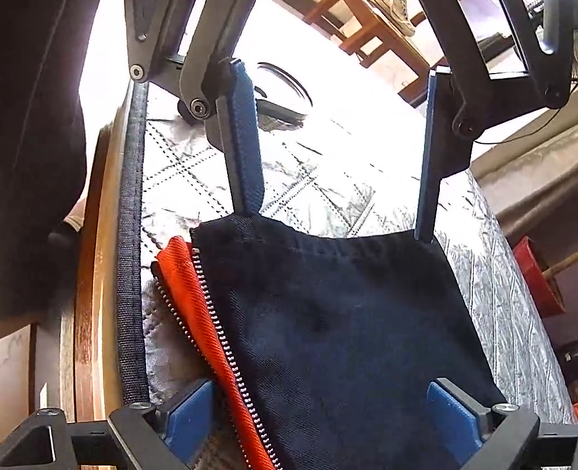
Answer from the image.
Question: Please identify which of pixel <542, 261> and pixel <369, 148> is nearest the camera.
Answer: That would be pixel <369, 148>.

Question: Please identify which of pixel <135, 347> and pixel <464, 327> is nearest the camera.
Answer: That would be pixel <135, 347>.

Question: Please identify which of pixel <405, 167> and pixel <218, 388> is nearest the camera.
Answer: That would be pixel <218, 388>.

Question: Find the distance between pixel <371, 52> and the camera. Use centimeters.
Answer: Its depth is about 172.4 cm.

